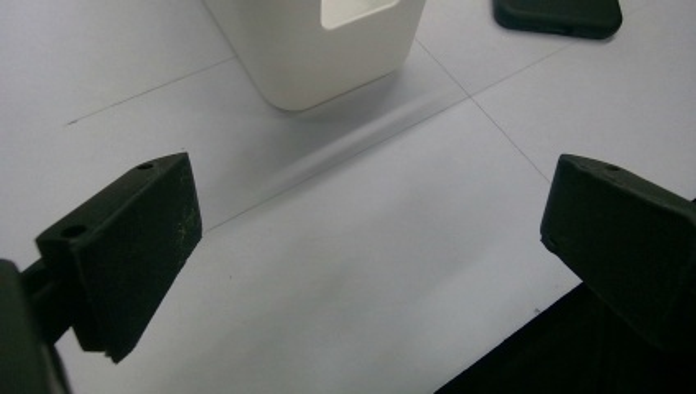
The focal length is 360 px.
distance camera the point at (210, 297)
15.1 centimetres
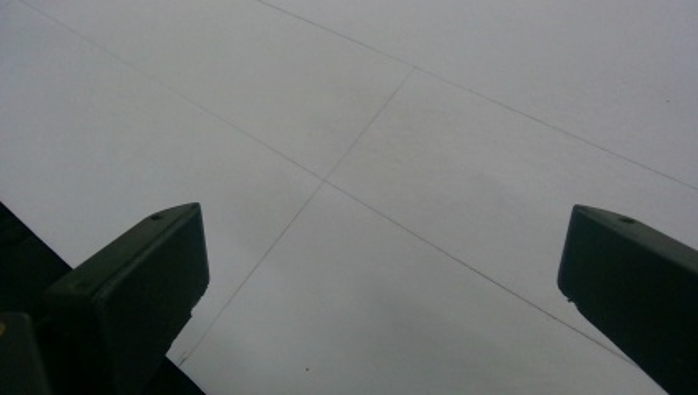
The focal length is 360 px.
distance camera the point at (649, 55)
20.8 centimetres
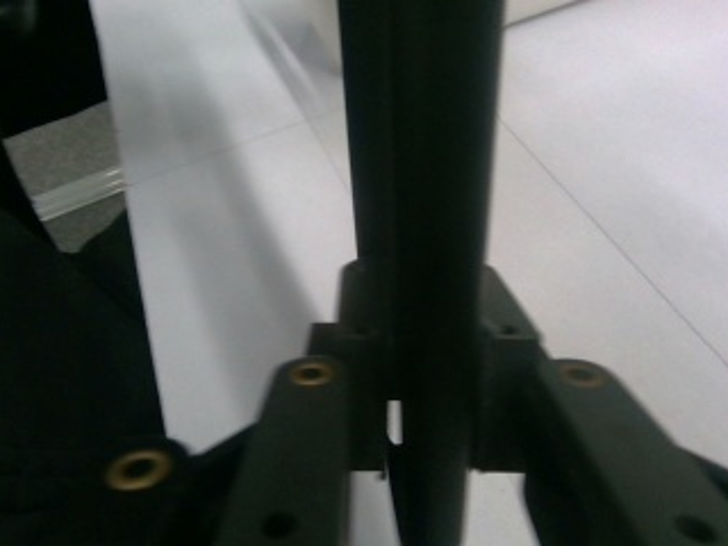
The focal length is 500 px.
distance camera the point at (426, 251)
6.5 centimetres
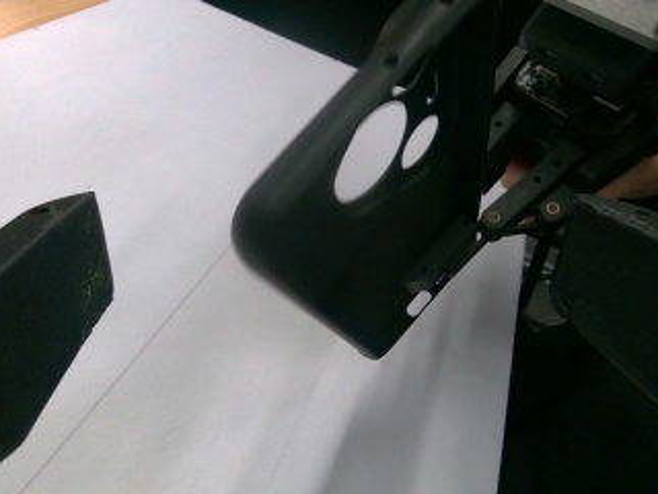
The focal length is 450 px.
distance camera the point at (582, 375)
29.8 centimetres
